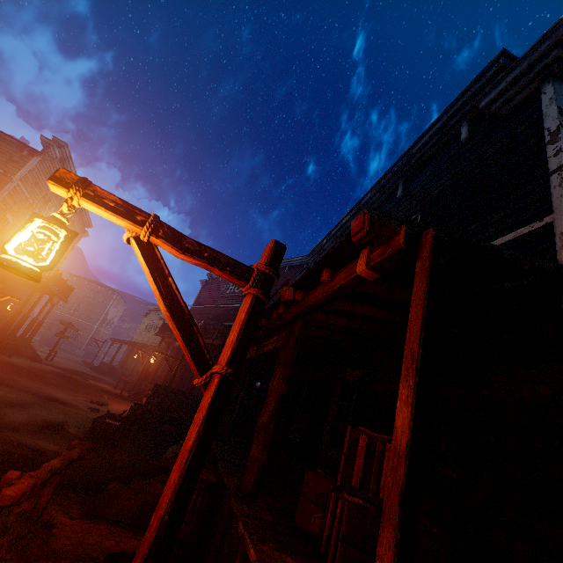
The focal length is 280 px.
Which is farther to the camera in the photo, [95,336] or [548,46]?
[95,336]

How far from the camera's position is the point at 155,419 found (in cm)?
1007

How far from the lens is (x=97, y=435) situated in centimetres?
744

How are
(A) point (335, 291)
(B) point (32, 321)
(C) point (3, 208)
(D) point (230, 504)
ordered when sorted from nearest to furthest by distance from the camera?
(A) point (335, 291)
(D) point (230, 504)
(C) point (3, 208)
(B) point (32, 321)

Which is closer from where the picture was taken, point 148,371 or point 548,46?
point 548,46

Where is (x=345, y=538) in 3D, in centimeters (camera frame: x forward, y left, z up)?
(245, -55, -224)

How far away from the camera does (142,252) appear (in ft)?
6.70

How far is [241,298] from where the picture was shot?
79.8 feet

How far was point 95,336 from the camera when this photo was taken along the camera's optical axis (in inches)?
1818

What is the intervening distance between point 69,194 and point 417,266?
7.98 ft

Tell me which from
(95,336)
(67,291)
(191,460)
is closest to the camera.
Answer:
(191,460)

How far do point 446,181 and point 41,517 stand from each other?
8.44 metres

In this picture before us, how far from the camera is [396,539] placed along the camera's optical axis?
1.35 m

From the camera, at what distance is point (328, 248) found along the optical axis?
11.3 m

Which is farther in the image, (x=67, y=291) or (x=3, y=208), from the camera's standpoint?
(x=67, y=291)

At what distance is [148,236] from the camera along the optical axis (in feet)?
6.46

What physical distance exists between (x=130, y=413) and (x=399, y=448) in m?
8.27

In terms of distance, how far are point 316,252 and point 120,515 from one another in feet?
33.5

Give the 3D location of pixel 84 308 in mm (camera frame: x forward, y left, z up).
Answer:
(45312, 31648, -4319)

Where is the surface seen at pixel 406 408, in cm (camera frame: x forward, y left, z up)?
(163, -72, -73)

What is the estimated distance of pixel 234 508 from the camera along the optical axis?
10.9 ft

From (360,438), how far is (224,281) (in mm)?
25742

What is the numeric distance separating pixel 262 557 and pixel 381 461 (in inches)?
55.2
